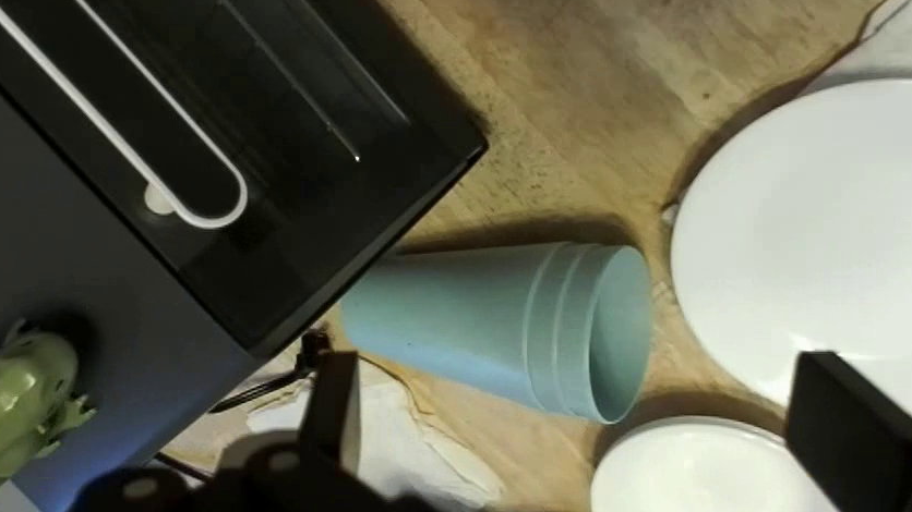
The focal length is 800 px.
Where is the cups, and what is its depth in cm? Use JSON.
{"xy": [466, 327], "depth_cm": 40.0}
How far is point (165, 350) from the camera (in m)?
0.294
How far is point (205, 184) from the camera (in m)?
0.252
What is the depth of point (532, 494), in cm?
54.6
